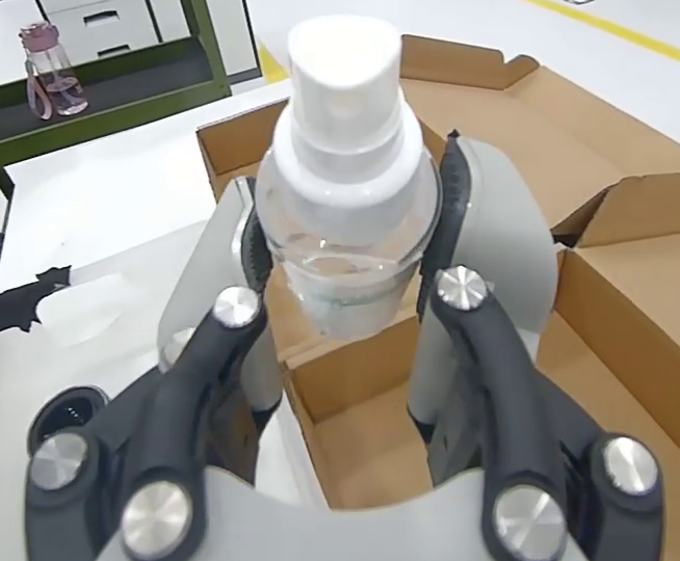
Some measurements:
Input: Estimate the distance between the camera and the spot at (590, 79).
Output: Approximately 167.4 cm
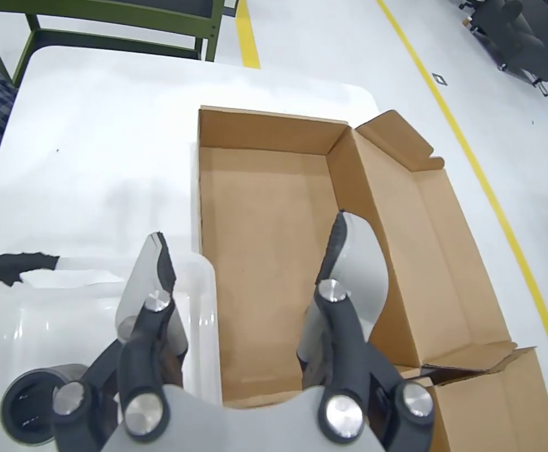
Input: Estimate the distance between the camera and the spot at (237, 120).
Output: Approximately 34.5 cm
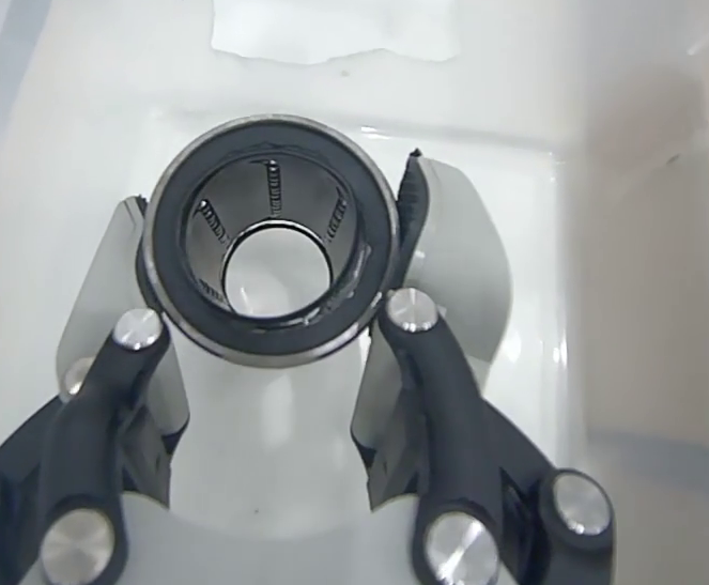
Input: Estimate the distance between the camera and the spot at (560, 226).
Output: Approximately 20.7 cm
